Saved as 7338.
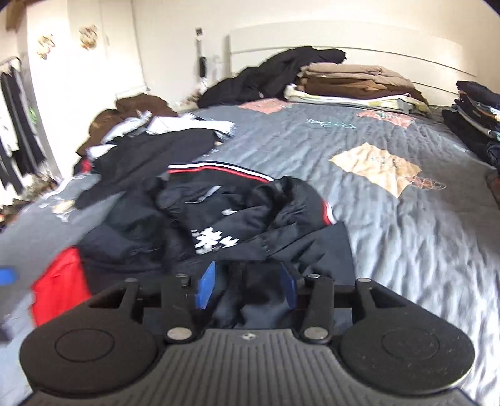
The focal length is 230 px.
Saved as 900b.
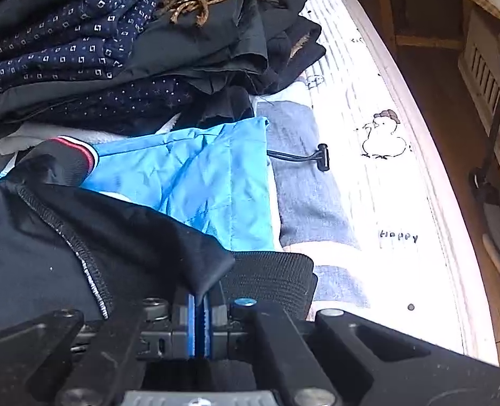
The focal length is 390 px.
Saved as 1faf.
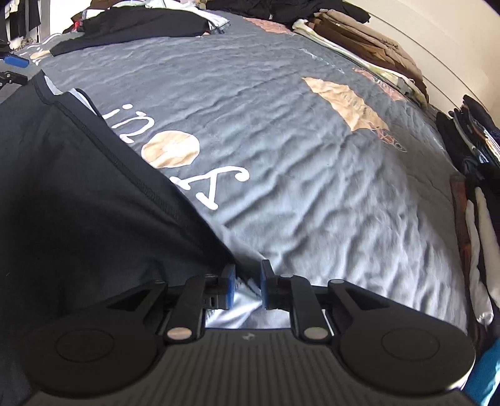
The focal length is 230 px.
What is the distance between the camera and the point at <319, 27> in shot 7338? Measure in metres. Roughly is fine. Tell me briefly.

1.0m or so.

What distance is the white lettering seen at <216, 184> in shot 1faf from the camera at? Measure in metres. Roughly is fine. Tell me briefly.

About 0.2m.

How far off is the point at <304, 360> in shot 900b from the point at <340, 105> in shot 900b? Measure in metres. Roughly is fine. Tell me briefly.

Roughly 0.4m.

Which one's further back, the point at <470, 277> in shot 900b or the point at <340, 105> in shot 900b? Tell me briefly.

The point at <340, 105> in shot 900b, by depth.

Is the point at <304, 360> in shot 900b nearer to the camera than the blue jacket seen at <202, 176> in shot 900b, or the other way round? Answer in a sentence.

The point at <304, 360> in shot 900b is the nearer one.

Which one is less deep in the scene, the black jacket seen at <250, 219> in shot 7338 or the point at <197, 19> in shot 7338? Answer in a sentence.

The black jacket seen at <250, 219> in shot 7338 is nearer the lens.

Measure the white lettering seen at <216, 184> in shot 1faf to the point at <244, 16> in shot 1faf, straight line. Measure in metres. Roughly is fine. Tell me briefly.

Just about 1.1m.

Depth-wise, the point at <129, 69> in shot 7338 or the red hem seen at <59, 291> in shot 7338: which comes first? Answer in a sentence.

The closer one is the red hem seen at <59, 291> in shot 7338.

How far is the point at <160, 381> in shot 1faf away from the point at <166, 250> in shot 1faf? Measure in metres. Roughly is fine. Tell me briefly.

About 0.1m.

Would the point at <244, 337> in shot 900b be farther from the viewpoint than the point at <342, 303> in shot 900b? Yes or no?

No

